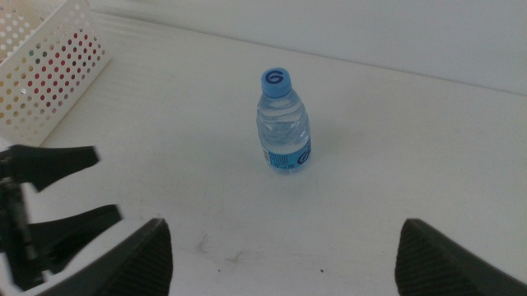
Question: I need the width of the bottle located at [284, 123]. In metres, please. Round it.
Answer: 0.06 metres.

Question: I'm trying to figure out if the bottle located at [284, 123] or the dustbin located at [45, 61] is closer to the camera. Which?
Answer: The bottle.

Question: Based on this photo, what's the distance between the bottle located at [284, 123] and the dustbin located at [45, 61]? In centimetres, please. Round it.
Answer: 38 centimetres.

